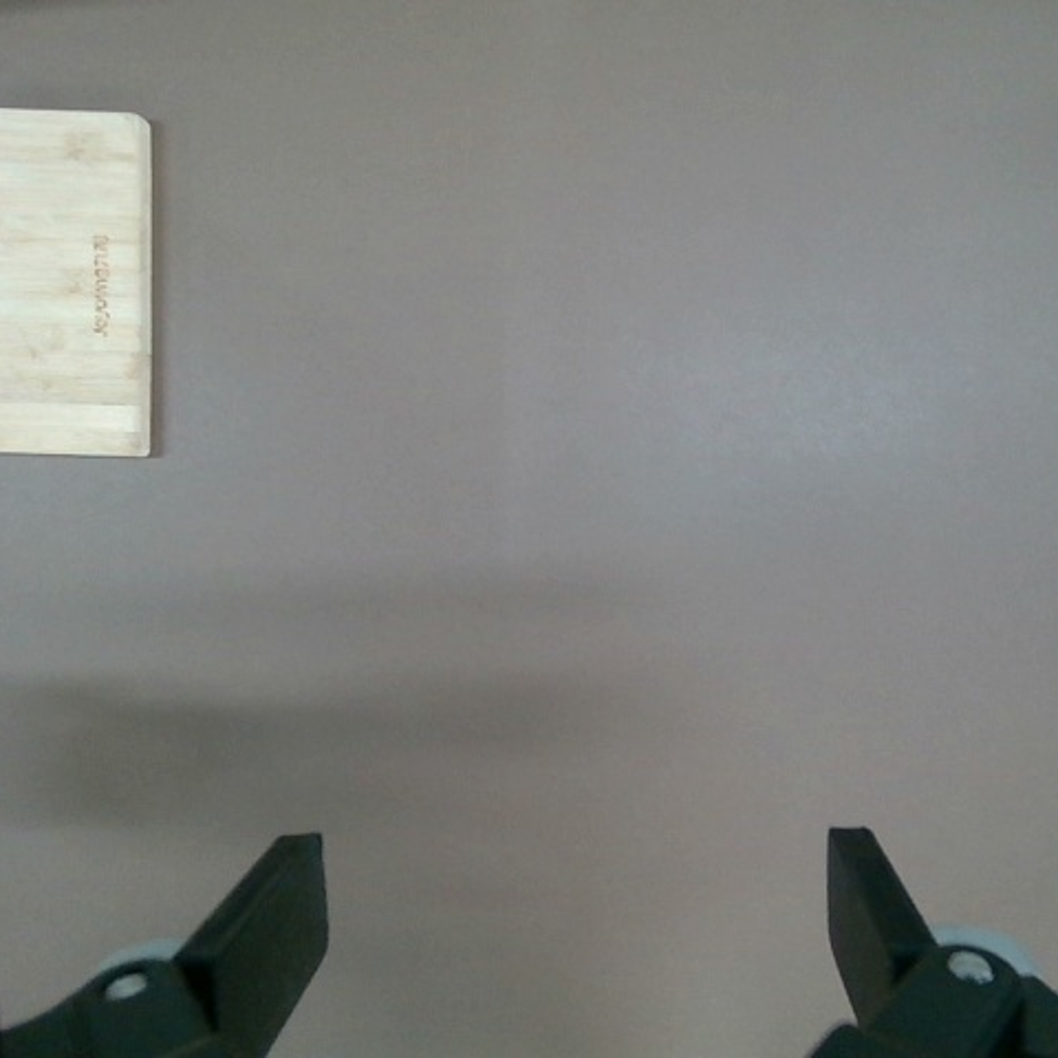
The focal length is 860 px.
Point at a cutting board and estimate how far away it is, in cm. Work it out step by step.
Position in the image: (38, 197)
Endpoints: (37, 111), (37, 452)
Apparent span = 452 - 111 = 341 px
Physical span ≈ 23.7 cm
Distance from the camera = focal length × physical span / apparent span = 860 × 23.7 / 341 = 59.8 cm
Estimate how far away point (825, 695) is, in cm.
61.9
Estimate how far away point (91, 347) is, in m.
0.599
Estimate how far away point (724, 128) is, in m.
0.590
